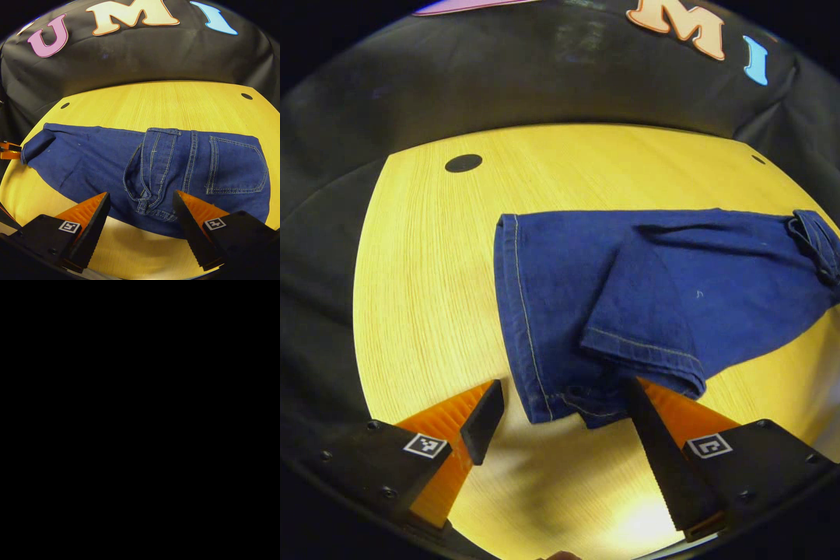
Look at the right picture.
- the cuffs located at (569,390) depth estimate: 13.6cm
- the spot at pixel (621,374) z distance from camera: 14.2cm
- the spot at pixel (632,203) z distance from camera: 24.2cm
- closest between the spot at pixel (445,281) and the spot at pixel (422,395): The spot at pixel (422,395)
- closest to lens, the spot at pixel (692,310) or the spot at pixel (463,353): The spot at pixel (463,353)
